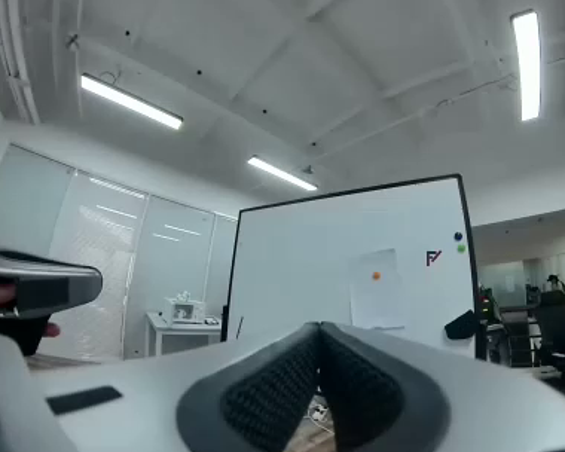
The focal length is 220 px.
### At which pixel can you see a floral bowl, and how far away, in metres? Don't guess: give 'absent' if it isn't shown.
absent

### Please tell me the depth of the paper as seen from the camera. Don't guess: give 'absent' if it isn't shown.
0.85 m.

